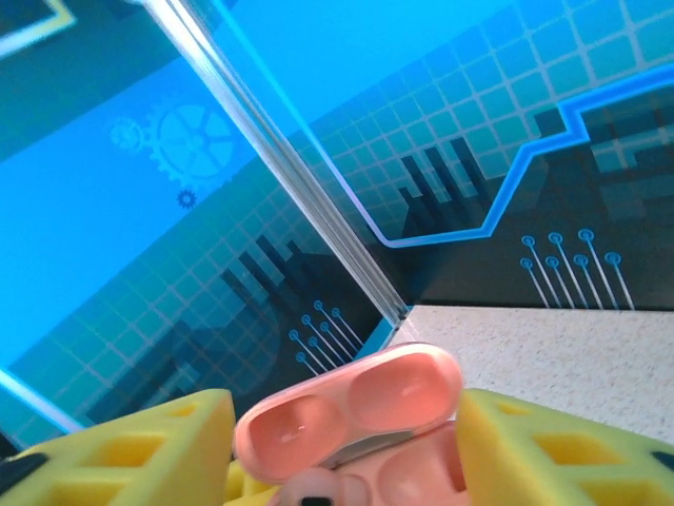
The distance separating the lid at (353, 407) and the pale pink earbud at (316, 490) is roughly 2.1 centimeters.
From the lens, the lid at (353, 407) is about 10.4 centimeters away.
From the camera's viewpoint, the farther of the surface at (434, 217) and the pale pink earbud at (316, 490) is the surface at (434, 217).
